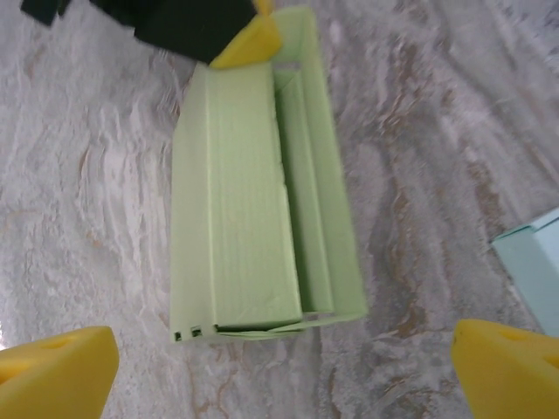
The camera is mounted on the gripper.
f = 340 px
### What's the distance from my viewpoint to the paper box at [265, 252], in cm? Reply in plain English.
Measured from the camera, the paper box at [265, 252] is 14.9 centimeters away.

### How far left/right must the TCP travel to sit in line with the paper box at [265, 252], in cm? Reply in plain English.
To be in line with the paper box at [265, 252], the fingertips should slide 0.8 centimeters left.

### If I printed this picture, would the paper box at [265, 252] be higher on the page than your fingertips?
Yes.

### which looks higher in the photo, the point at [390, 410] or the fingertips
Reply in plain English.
In the photo, the fingertips appear higher than the point at [390, 410].

